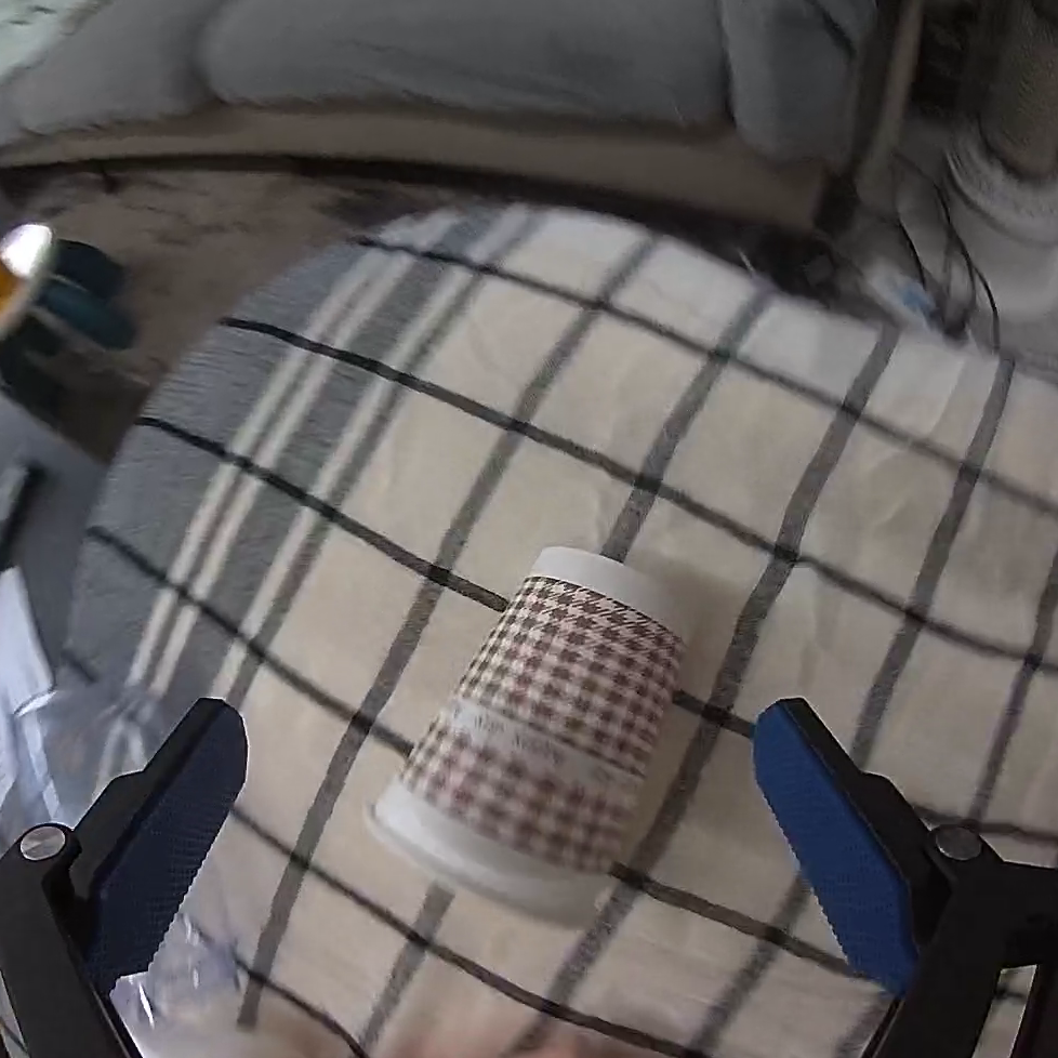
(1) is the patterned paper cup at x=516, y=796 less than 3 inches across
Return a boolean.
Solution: True
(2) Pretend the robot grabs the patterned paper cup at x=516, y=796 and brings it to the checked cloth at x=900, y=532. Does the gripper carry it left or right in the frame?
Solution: right
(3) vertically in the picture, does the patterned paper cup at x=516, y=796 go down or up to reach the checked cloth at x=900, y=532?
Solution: up
